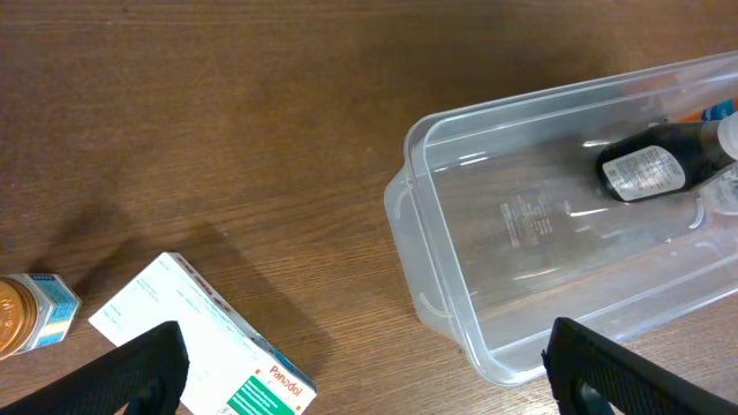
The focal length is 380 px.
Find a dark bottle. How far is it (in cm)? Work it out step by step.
Pixel: (667, 159)
Edge pixels: (663, 125), (677, 192)
Apparent span = sqrt((677 - 663)^2 + (192 - 125)^2) = 68 px
Actual span: about 4.7 cm
Depth = focal length * actual span / apparent span = 380 * 4.7 / 68 = 26.3 cm
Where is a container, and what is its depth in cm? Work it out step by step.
Pixel: (39, 303)
Edge pixels: (40, 274), (40, 347)
Apparent span = 347 - 274 = 73 px
Actual span: about 3.8 cm
Depth = focal length * actual span / apparent span = 380 * 3.8 / 73 = 19.8 cm
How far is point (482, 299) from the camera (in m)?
0.28
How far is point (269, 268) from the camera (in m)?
0.25
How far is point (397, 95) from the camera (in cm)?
29.3
